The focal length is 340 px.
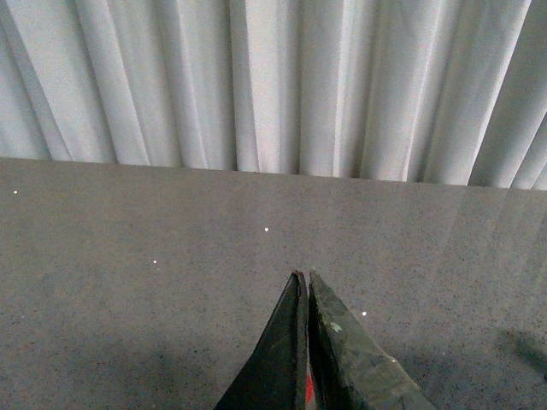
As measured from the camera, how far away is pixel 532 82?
1.876ft

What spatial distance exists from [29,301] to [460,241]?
60.7 centimetres

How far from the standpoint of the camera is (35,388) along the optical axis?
1.066ft

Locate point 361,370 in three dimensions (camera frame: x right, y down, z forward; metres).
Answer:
(0.016, 0.029, 0.062)

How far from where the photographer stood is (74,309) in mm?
408

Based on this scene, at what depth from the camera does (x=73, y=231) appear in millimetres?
555

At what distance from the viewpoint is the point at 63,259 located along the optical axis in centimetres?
49.2

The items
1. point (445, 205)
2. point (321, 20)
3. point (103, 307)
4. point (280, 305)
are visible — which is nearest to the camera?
point (280, 305)

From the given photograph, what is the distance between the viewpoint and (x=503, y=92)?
1.980ft

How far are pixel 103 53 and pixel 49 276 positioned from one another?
0.415 meters

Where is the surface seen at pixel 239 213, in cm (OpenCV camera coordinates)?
(-5.9, 0.7, 59.7)

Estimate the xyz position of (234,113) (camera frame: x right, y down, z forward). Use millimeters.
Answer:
(-78, -196, 690)

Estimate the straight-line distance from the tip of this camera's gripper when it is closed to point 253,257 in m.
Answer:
0.396

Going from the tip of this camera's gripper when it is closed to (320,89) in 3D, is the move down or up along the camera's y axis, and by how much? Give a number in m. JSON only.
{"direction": "up", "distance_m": 0.244}

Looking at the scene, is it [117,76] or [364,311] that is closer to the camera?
[364,311]

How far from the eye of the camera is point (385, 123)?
0.649m

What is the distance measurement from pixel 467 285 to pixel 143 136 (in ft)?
2.187

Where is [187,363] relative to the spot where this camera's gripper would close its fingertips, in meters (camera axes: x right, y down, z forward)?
(-0.096, 0.135, 0.245)

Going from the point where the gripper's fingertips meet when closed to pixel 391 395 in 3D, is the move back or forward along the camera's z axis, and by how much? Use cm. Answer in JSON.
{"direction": "back", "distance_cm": 4.5}

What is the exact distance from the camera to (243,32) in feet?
1.907

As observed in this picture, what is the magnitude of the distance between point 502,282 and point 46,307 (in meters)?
0.580

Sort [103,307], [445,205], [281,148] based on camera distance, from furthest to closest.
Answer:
[281,148], [445,205], [103,307]

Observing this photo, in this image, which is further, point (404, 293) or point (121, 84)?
point (121, 84)

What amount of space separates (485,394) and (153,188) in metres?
0.613

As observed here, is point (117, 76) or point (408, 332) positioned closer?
point (408, 332)

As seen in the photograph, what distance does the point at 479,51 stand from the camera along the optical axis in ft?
1.813

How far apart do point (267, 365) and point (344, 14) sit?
61.2cm
